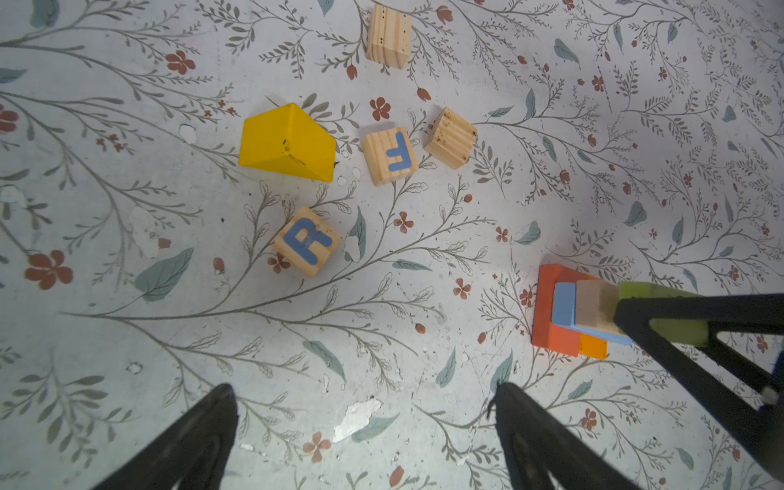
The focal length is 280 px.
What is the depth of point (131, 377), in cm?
14.2
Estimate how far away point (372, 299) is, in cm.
18.2
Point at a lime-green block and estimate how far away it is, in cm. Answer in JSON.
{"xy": [679, 330], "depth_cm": 16.0}
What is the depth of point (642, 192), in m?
0.270
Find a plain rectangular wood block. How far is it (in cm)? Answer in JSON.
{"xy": [597, 293], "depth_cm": 17.7}
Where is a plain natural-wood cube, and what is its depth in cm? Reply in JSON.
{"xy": [453, 135], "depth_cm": 20.0}
